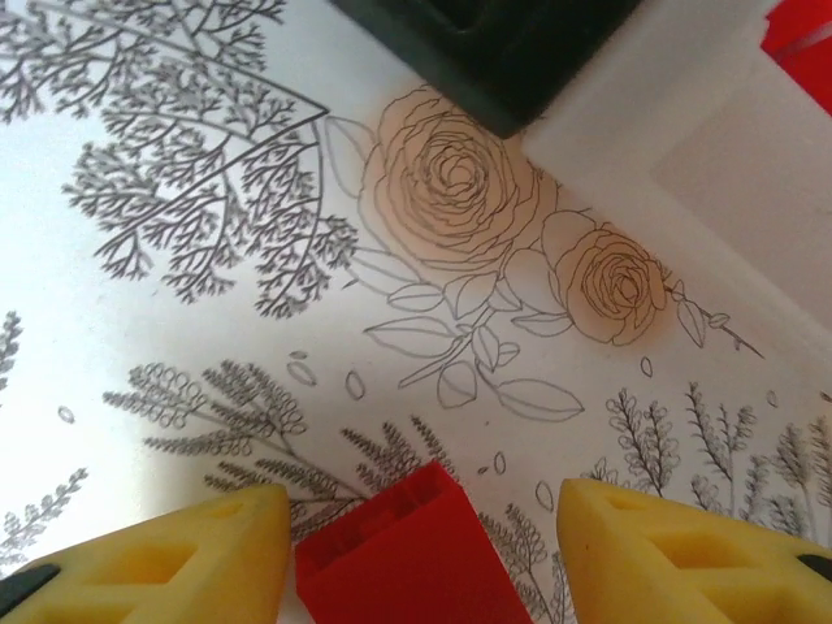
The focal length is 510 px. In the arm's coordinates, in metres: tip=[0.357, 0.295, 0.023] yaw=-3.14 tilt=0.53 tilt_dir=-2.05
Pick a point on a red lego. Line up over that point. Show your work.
Red lego: at (411, 558)
Spot straight below the gripper: (426, 505)
Gap right in the image: about -0.004 m
Gap up in the image: about -0.006 m
Image right, in the arm's axes = (cos(yaw), sin(yaw)) = (cos(-3.14), sin(-3.14)) = (-1.000, -0.002)
Image up, in the arm's axes = (-sin(yaw), cos(yaw)) = (0.002, -1.000)
Move = gap right * image right + gap up * image up = -0.004 * (-1.000, -0.002) + (-0.006) * (0.002, -1.000) = (0.004, 0.006) m
New position = tip + move = (0.357, 0.295) + (0.004, 0.006) = (0.361, 0.301) m
Length of the move = sqrt(0.004^2 + 0.006^2) = 0.007 m
Lined up before moving (within 0.02 m)? 0.007 < 0.02, so yes
